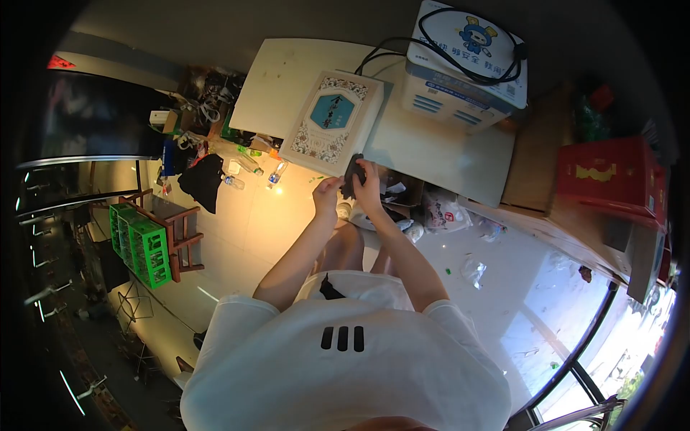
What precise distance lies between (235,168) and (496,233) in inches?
78.83

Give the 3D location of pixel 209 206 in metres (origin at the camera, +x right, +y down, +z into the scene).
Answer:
(-1.184, -0.074, 1.599)

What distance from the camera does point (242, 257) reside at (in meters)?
1.592

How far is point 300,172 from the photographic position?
1.455m

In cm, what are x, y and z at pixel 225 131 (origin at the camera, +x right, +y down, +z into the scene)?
(-87.1, -58.5, 129.2)

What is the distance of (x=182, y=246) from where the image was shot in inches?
57.21

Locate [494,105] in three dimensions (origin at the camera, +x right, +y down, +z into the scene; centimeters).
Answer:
(30.4, -22.9, 34.9)

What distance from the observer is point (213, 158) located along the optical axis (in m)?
1.552

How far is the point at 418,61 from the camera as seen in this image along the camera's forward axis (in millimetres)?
324

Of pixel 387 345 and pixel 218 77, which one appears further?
pixel 218 77

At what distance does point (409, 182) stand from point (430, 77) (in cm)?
92.5

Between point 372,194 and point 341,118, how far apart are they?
214 mm

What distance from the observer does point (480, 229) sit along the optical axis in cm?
132.1

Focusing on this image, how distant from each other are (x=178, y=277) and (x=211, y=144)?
111.3 cm

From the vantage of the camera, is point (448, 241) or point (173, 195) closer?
point (448, 241)

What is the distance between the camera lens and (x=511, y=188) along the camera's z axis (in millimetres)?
559

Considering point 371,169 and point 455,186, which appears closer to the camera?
point 371,169

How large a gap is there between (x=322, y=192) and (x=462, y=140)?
467 millimetres

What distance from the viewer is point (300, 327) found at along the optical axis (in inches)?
11.40

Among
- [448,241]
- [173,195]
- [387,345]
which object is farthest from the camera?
[173,195]

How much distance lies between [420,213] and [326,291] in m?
0.990

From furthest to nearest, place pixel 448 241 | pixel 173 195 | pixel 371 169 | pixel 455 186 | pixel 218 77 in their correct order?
pixel 173 195 → pixel 448 241 → pixel 218 77 → pixel 455 186 → pixel 371 169

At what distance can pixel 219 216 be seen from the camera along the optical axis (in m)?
1.607
